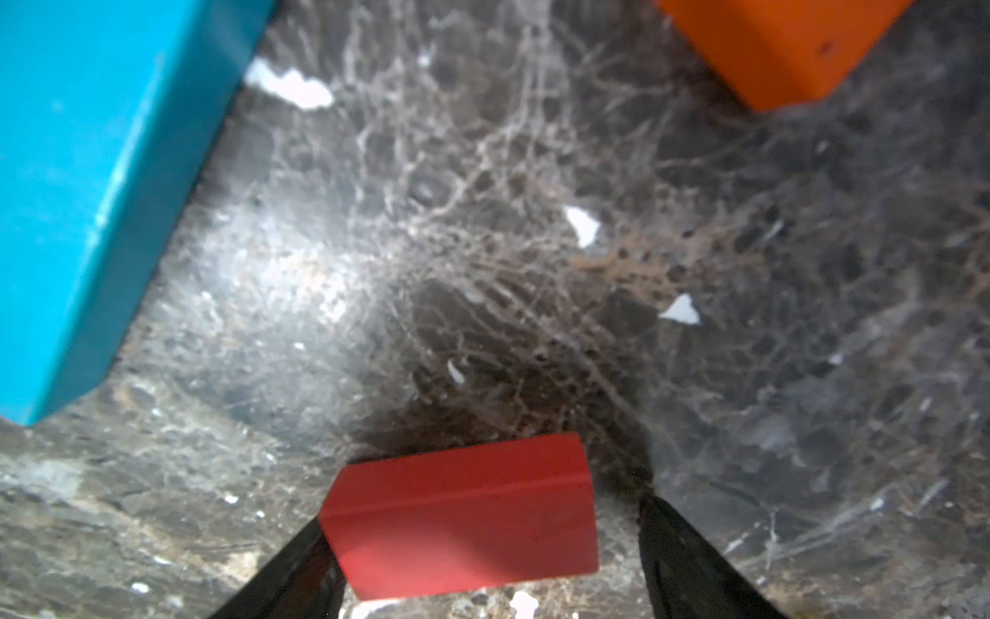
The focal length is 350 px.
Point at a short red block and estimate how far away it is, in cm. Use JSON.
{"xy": [479, 517], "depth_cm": 7.6}
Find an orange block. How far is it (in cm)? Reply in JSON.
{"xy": [781, 48], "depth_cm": 4.6}
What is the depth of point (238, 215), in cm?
6.7
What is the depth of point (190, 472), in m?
0.091
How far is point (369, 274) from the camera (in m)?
0.071
